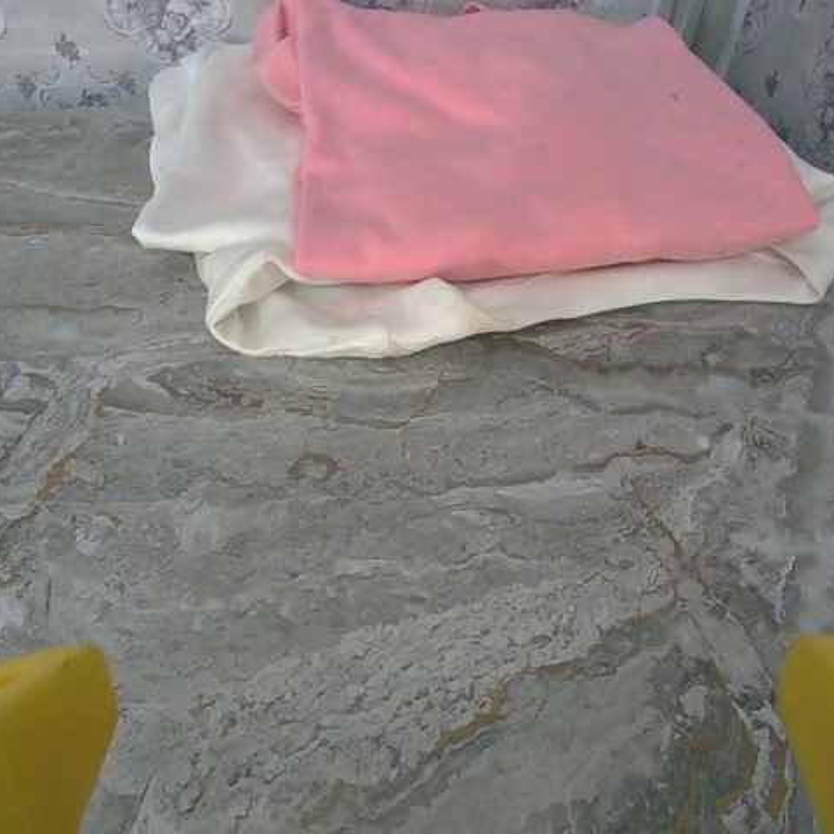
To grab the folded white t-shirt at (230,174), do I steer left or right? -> Left.
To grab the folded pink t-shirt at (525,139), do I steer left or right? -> Right.
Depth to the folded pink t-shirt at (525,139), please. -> 11.1 inches.
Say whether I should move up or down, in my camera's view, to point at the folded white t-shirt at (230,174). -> Up.
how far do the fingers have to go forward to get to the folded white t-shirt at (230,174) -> 9.2 inches.
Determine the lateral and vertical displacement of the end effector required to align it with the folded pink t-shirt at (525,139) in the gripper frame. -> Right: 1.4 inches; up: 2.2 inches.
